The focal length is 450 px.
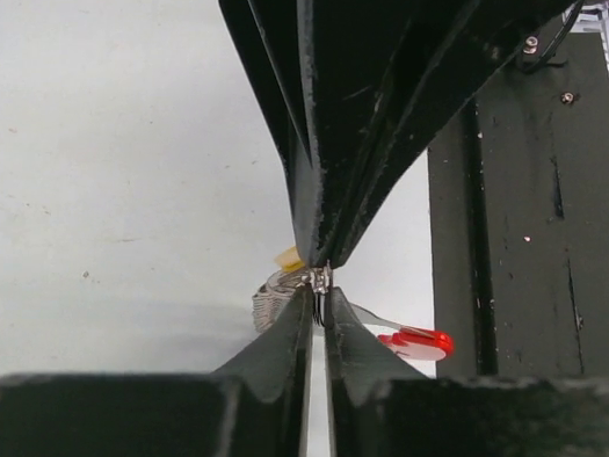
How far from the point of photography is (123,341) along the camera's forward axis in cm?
30.5

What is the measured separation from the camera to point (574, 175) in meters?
0.349

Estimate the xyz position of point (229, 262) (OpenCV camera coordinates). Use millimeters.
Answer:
(-53, 24, 323)

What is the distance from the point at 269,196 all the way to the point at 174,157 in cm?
7.8

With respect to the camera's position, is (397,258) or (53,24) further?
(53,24)

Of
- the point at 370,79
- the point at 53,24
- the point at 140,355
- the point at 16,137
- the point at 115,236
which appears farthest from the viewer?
the point at 53,24

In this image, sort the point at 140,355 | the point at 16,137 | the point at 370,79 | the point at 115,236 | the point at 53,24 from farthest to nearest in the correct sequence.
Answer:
the point at 53,24 > the point at 16,137 > the point at 115,236 > the point at 140,355 > the point at 370,79

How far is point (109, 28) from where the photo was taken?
379 mm

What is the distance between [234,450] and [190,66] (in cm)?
37.4

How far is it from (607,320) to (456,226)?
4.98 inches

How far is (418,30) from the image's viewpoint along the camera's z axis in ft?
0.240

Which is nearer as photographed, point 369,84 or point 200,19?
point 369,84

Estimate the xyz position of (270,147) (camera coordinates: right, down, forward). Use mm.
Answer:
(-26, -62, 350)

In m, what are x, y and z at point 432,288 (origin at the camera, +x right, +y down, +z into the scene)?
(0.092, 0.043, 0.322)

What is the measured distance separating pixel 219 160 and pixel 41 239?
0.137 meters

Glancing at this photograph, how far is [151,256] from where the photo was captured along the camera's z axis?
323 mm

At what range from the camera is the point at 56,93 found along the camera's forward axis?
14.16 inches

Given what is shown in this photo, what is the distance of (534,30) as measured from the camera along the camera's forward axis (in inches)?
2.98

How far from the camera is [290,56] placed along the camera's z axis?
9.6 centimetres

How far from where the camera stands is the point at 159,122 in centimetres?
35.4

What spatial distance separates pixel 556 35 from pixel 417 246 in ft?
0.741

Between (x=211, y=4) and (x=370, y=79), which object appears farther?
(x=211, y=4)

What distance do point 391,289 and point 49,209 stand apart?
0.252m
